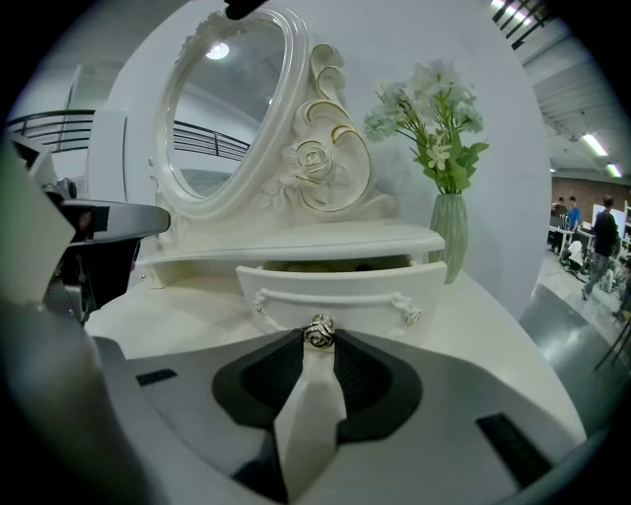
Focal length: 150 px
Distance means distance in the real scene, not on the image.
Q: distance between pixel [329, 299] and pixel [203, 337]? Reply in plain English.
The Euclidean distance from pixel [329, 299] to pixel [203, 337] measures 173 millimeters.
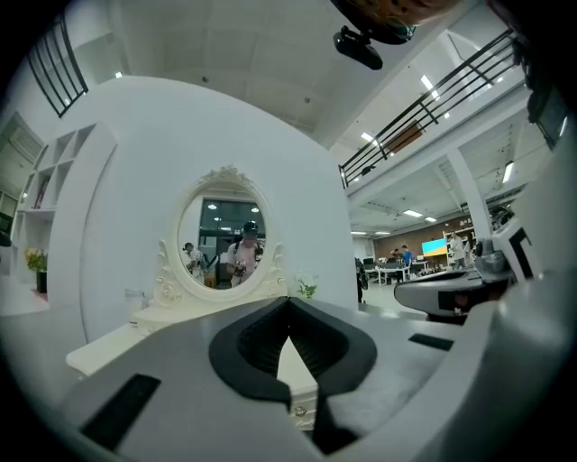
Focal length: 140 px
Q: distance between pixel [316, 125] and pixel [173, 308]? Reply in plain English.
The Euclidean distance from pixel [316, 125] to pixel [173, 308] measures 6113 millimeters.
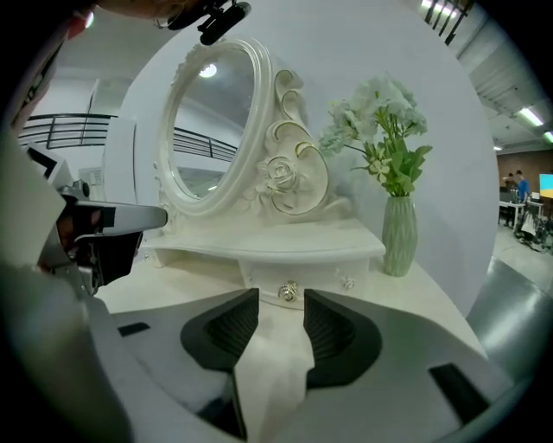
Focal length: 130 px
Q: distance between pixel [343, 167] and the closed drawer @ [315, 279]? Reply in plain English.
The Euclidean distance from pixel [343, 167] to the closed drawer @ [315, 279] measures 231 millimeters.
